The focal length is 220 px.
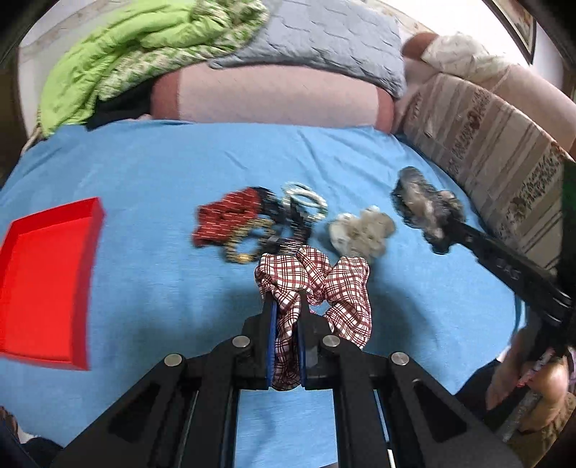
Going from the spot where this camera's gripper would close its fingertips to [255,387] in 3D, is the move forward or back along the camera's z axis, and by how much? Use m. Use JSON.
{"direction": "back", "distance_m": 0.063}

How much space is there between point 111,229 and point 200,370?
284 mm

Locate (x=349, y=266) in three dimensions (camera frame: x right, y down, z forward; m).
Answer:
(0.040, 0.017, 0.135)

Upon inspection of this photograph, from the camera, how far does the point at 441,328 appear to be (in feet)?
0.730

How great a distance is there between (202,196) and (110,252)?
0.160 metres

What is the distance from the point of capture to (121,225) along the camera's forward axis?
9.76 inches

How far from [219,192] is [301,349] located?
0.292 meters

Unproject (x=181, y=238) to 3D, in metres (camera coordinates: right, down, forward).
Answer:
(-0.132, -0.002, 0.255)

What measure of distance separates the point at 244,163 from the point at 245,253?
206mm

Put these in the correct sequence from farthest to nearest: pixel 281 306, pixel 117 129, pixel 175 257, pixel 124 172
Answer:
pixel 117 129
pixel 124 172
pixel 175 257
pixel 281 306

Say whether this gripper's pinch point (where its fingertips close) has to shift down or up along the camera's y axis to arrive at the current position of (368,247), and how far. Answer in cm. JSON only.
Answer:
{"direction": "up", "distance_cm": 2.6}

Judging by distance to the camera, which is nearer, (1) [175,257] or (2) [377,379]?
(2) [377,379]

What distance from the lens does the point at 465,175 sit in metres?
0.458

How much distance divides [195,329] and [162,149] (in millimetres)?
386

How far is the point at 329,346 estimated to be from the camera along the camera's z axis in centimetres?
7.7

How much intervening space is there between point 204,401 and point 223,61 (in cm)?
68.3

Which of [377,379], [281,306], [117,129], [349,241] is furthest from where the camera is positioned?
[117,129]

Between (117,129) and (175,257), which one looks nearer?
(175,257)

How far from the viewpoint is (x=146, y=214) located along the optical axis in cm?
27.0

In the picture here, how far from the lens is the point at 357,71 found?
533 millimetres

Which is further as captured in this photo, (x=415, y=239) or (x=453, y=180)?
(x=453, y=180)

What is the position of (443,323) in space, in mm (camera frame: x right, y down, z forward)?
(212, 113, 227)

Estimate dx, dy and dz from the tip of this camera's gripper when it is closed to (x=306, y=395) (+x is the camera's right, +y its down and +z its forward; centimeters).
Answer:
(1.8, 10.5, 3.2)

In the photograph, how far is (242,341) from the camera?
3.12 inches

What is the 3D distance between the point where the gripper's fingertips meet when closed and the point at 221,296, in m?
0.111

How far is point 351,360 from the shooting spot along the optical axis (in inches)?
2.67

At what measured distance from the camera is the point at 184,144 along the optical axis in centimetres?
41.2
